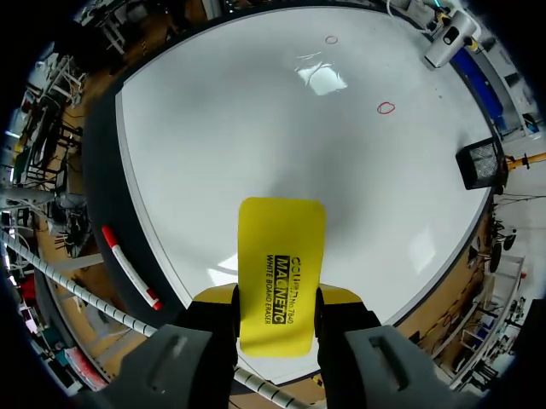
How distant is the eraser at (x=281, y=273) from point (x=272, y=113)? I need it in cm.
17 cm.
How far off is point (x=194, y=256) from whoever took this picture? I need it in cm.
18 cm.
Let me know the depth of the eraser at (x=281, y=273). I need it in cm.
9 cm.
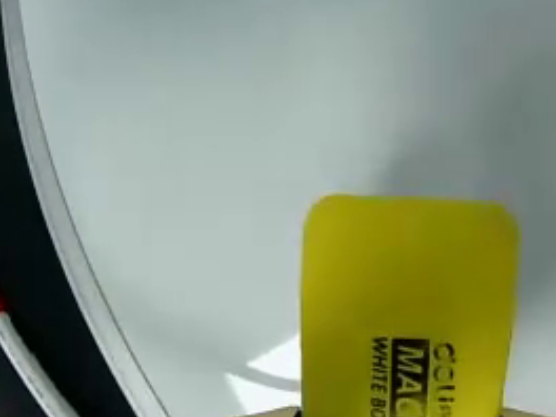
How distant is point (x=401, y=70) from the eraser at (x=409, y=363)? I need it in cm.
13 cm.
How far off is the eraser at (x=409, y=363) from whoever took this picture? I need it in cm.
9 cm.
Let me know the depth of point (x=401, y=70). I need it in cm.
18 cm.
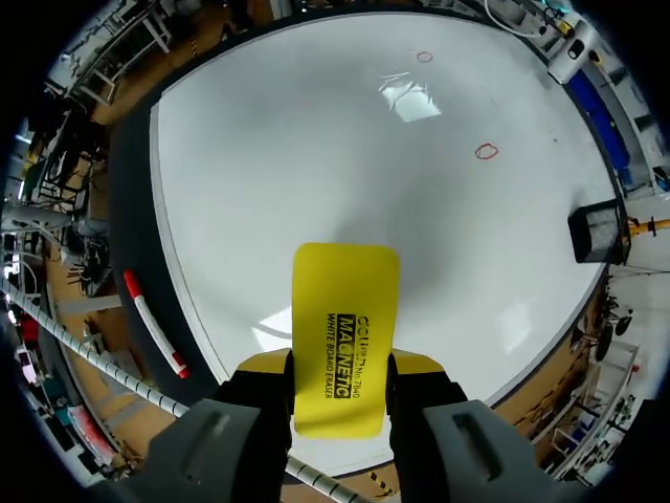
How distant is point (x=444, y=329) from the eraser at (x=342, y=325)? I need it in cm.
13 cm.
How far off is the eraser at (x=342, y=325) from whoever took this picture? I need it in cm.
10 cm.
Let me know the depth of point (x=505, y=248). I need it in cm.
18 cm.
